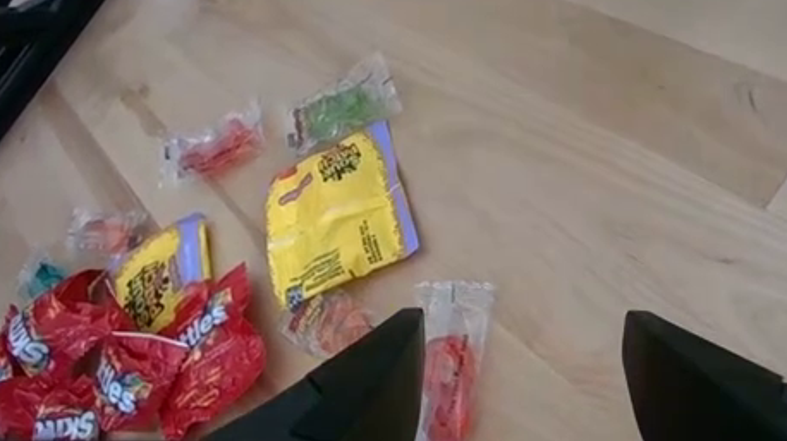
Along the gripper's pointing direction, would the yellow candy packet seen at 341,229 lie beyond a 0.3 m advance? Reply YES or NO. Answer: NO
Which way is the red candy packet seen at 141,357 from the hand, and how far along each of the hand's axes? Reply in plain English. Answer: Looks like 0.18 m to the left, 0.10 m down and 0.15 m forward.
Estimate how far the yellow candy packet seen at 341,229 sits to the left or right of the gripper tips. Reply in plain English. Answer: Something like 0.07 m to the left.
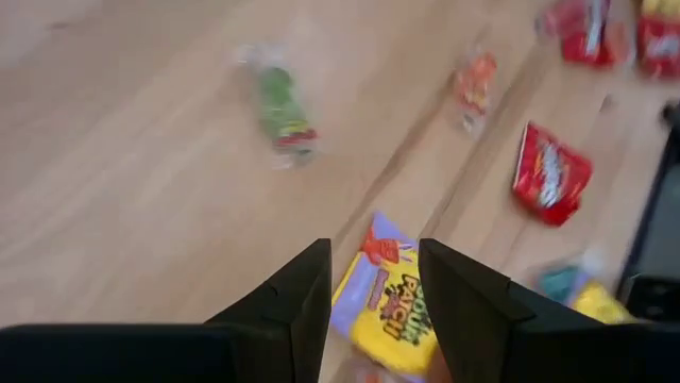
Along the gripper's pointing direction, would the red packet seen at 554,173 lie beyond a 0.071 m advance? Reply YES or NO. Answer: YES
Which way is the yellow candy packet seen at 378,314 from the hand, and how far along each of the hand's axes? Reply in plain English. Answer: Looks like 0.01 m to the right, 0.08 m down and 0.07 m forward.
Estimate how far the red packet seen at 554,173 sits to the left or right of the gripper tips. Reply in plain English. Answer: Something like 0.16 m to the right.
